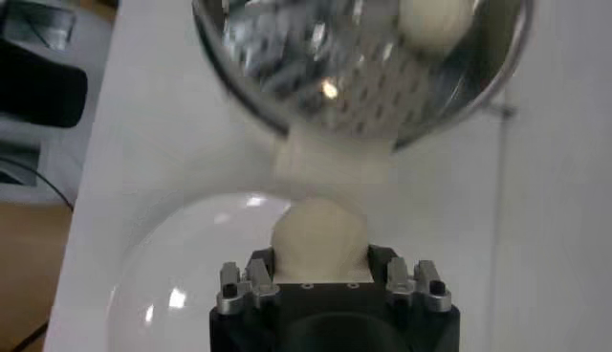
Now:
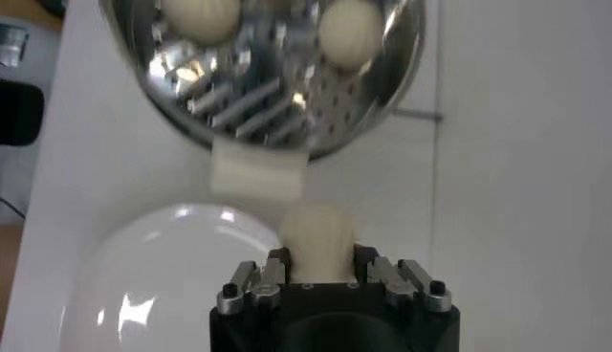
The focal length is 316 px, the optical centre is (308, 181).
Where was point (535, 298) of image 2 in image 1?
out of view
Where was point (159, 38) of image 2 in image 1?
[227, 9]
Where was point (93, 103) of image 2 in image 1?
[146, 82]
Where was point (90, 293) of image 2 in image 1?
[137, 280]
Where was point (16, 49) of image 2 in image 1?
[63, 33]
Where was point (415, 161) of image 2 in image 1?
[479, 159]
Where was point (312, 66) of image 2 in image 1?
[389, 47]
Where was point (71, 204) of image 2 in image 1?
[120, 186]
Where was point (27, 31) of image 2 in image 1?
[73, 14]
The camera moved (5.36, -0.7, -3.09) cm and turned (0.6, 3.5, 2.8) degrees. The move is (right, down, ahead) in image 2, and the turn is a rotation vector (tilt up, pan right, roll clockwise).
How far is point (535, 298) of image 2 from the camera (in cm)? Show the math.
Match in image 1: out of view, so can't triangulate
Depth ≈ 34.4 cm
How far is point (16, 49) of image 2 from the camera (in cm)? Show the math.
Match in image 1: (63, 33)
Lens distortion: small
Corrected for the turn = (63, 33) rotated by (-0.6, -3.5, -2.8) degrees = (24, 43)
Shift in x = 24 − 16 = 8 px, too small to triangulate
Depth ≈ 88.6 cm
